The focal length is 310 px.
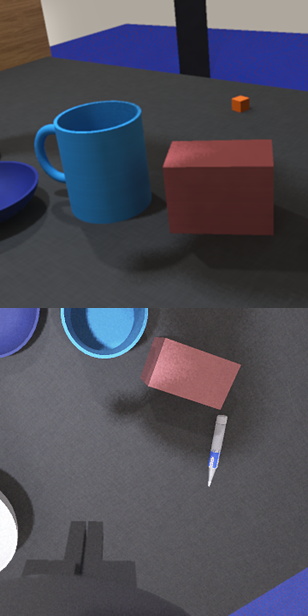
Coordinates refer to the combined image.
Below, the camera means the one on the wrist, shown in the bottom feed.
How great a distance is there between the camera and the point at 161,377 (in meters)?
0.35

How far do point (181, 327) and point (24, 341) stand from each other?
192 mm

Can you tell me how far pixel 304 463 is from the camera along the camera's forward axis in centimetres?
50.4

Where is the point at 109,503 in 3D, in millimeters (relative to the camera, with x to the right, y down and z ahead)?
(-69, 64, 475)

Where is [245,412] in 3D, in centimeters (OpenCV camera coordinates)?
(12.5, -6.9, 45.6)

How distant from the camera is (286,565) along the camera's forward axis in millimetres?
580

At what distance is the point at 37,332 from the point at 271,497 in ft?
1.36

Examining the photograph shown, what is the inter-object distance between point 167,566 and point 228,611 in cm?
16.1

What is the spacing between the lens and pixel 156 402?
16.83 inches

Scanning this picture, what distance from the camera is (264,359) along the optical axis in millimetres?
432

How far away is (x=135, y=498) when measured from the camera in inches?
18.86

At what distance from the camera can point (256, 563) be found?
567 millimetres

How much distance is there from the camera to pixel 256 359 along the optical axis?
430 millimetres
